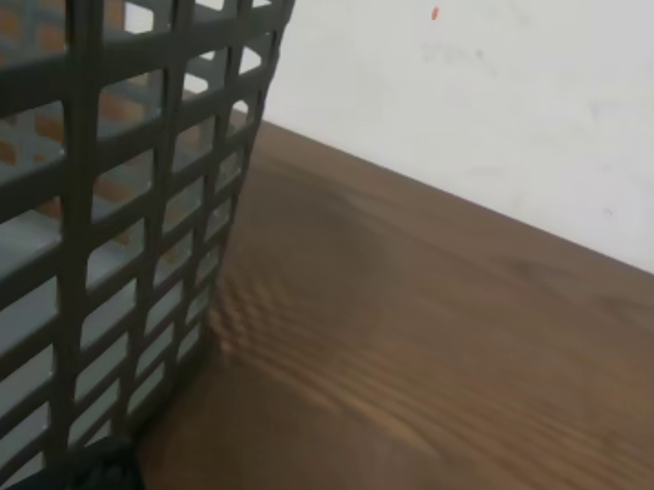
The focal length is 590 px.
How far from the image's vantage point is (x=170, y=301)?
242 millimetres

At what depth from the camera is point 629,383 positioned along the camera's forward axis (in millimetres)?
406

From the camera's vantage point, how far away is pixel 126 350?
22.1 cm

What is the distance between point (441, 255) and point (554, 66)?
0.22m

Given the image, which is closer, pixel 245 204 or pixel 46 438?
pixel 46 438

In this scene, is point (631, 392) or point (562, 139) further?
point (562, 139)

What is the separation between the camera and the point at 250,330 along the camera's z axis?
1.263 feet

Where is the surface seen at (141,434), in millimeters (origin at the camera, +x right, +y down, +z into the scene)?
(-87, 91, 296)

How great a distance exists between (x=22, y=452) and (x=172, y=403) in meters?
0.15

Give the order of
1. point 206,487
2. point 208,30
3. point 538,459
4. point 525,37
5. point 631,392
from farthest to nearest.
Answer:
1. point 525,37
2. point 631,392
3. point 538,459
4. point 206,487
5. point 208,30

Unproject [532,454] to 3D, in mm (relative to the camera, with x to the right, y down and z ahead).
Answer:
(121, 124, 332)

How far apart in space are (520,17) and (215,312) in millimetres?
389

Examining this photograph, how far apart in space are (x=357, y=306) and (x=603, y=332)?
0.684 ft

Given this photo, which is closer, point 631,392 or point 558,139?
point 631,392

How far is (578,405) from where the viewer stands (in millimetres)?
375

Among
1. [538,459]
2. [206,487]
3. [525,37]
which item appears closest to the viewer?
[206,487]

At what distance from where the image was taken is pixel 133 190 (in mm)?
184

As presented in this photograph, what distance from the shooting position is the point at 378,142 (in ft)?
2.14

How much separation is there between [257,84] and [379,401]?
8.02 inches

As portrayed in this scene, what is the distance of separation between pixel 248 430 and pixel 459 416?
125 millimetres

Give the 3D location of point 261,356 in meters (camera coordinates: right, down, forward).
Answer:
(-0.038, 0.068, 0.367)

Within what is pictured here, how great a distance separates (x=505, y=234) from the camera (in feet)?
1.90

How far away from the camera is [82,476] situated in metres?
0.09
